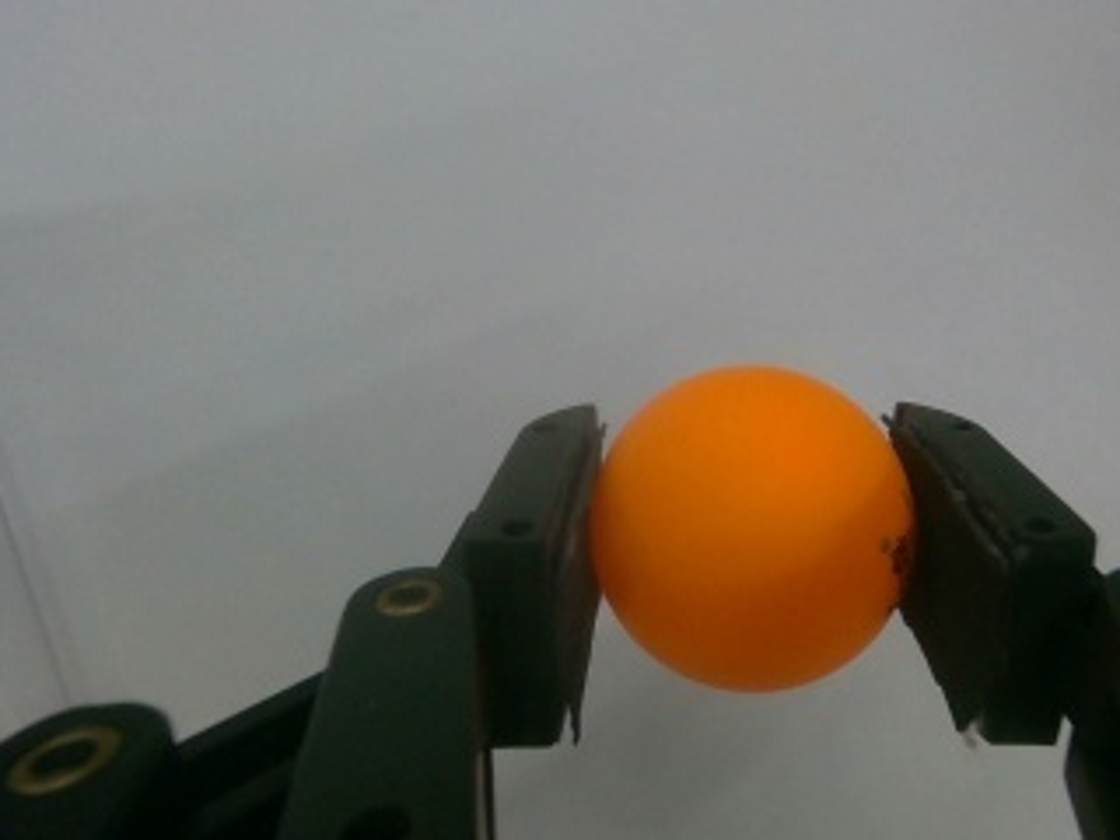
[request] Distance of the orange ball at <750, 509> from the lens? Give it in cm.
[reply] 7.9 centimeters
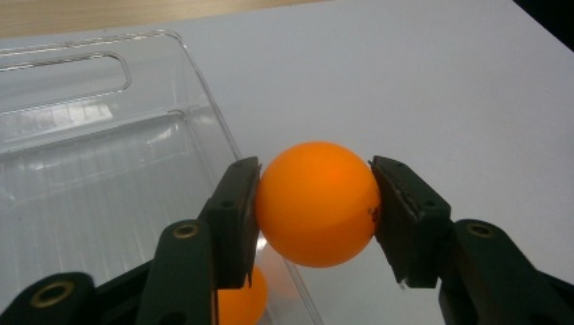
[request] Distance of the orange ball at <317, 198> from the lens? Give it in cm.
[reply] 8.0 centimeters
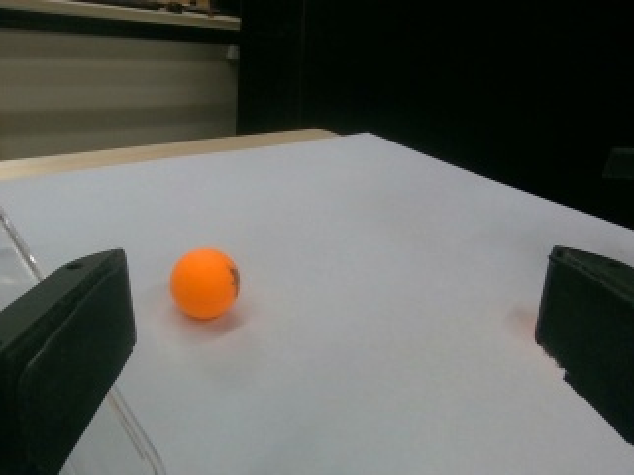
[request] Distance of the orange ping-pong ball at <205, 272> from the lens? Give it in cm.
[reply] 23.5 centimeters
